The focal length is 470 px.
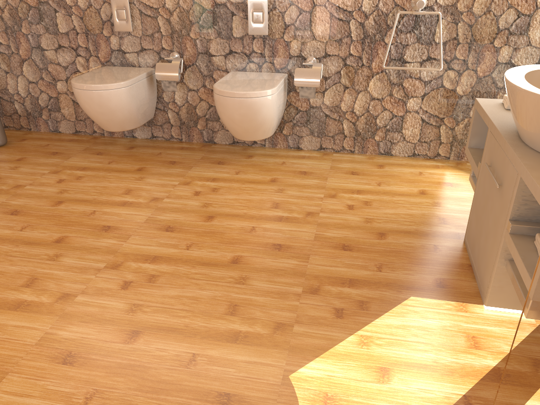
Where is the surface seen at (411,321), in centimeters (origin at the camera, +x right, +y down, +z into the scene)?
(50, 42, 165)

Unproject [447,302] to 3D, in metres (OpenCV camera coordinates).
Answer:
(0.66, 0.37, 1.74)

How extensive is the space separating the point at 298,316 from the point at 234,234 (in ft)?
2.04

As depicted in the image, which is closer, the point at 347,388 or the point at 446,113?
the point at 347,388

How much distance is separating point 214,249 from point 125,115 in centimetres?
124

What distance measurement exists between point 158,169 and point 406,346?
1.87 meters

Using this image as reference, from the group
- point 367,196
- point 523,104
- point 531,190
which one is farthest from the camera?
point 367,196

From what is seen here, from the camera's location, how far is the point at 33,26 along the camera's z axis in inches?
122

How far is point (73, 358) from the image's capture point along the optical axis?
150 centimetres

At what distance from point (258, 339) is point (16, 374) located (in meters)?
0.76

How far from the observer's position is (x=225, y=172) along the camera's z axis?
2.82m

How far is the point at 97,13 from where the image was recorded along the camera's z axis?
9.78ft

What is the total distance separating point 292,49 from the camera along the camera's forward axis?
9.32 ft

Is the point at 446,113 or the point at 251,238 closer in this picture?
the point at 251,238

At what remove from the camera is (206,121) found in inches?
124

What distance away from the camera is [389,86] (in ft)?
9.26

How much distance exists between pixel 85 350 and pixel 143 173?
144 centimetres

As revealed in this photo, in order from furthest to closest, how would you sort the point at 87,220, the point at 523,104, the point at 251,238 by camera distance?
the point at 87,220, the point at 251,238, the point at 523,104

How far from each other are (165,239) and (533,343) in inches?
69.1

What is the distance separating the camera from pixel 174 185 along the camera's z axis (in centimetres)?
266

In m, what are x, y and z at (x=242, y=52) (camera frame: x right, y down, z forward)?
(-0.17, -0.93, 2.91)

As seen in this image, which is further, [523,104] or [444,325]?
[444,325]

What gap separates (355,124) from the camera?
297cm
